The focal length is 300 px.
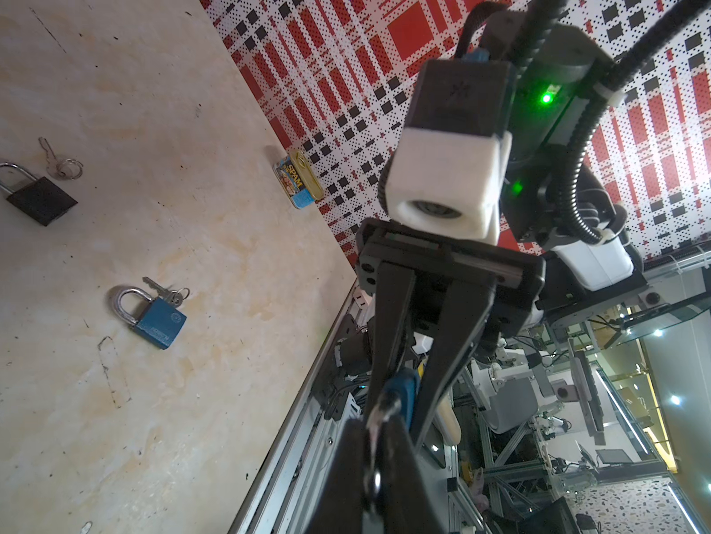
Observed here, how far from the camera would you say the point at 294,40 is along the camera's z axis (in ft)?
2.11

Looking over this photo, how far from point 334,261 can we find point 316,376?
263 mm

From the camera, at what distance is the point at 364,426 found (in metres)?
0.09

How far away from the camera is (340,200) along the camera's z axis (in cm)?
75.9

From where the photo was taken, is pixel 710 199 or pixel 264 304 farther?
pixel 710 199

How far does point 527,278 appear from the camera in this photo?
14.8 cm

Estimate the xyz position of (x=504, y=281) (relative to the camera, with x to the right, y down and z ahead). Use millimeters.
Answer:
(77, 7, 150)

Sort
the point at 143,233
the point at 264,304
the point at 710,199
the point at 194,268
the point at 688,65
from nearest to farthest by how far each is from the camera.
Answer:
1. the point at 143,233
2. the point at 194,268
3. the point at 264,304
4. the point at 688,65
5. the point at 710,199

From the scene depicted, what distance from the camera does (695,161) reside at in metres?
0.55

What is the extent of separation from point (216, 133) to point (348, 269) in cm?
37.0

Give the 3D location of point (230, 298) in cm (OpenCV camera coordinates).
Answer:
(-16.1, 3.8, 40.1)

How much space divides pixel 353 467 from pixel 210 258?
37.7cm

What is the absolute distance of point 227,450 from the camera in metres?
0.33

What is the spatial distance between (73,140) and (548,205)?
43.5cm

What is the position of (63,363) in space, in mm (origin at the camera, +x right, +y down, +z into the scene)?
(-223, 69, 245)

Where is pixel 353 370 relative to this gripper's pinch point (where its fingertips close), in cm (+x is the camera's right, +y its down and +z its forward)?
(-0.7, 10.9, 40.2)

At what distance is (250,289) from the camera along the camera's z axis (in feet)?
1.43

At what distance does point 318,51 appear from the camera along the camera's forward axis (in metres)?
0.64

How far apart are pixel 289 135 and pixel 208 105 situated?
23.9 centimetres

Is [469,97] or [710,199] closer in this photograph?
[469,97]

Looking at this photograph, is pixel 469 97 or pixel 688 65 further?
pixel 688 65

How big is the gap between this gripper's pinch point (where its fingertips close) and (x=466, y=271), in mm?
87

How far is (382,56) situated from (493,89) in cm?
63.6

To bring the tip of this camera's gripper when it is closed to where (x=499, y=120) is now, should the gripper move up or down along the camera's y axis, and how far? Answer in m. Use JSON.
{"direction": "up", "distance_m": 0.090}

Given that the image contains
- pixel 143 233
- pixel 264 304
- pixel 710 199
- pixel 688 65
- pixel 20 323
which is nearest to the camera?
pixel 20 323

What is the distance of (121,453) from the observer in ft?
0.83

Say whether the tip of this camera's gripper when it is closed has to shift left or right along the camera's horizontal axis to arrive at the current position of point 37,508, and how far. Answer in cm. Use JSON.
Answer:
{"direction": "left", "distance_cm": 21.1}
